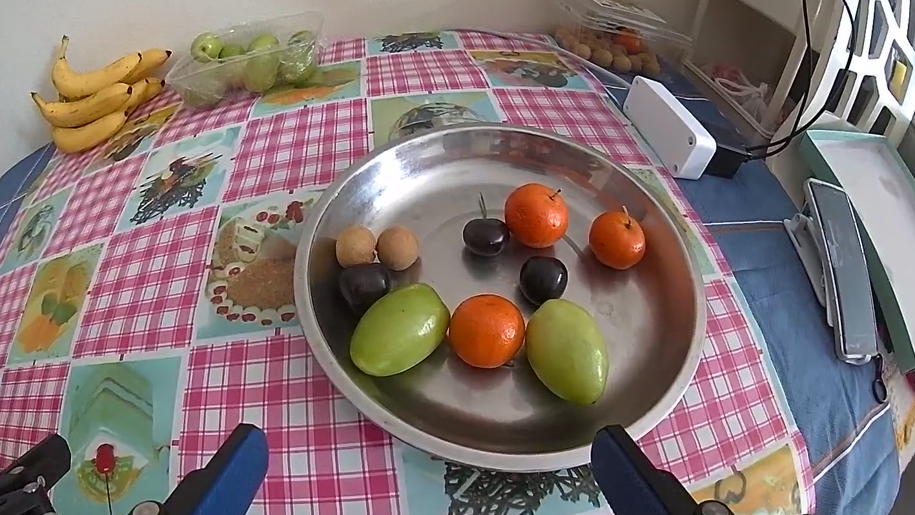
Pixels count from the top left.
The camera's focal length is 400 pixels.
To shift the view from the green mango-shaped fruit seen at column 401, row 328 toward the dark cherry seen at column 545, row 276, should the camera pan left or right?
right
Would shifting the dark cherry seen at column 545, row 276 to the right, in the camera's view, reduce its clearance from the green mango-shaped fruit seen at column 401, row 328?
no
